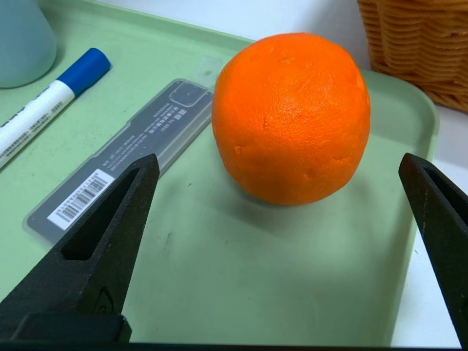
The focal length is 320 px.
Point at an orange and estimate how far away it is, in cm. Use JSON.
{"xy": [290, 112], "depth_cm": 11.6}
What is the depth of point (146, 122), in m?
0.193
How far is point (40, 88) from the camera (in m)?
0.235
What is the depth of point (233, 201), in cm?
17.6
